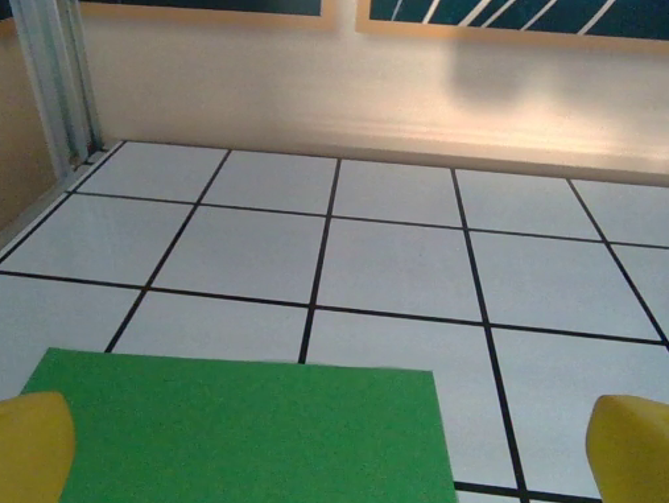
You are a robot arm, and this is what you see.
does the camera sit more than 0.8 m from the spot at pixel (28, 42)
No.
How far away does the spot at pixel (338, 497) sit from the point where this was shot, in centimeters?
About 21.2 cm.
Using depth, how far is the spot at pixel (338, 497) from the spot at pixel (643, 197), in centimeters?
About 36.9 cm.
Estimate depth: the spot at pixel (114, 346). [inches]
About 10.7 in.
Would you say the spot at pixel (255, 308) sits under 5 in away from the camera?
No.
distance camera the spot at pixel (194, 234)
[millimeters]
About 359 mm.
